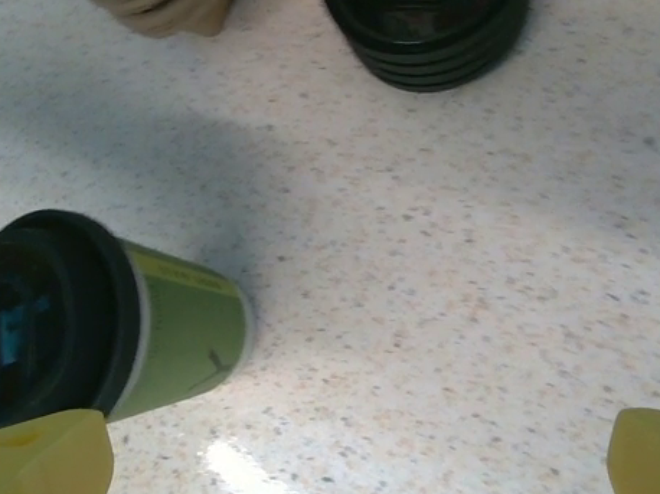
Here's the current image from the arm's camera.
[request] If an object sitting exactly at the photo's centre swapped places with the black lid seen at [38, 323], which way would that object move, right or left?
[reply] left
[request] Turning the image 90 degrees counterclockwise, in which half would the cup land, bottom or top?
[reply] bottom
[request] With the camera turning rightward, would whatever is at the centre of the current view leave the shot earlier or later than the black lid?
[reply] later
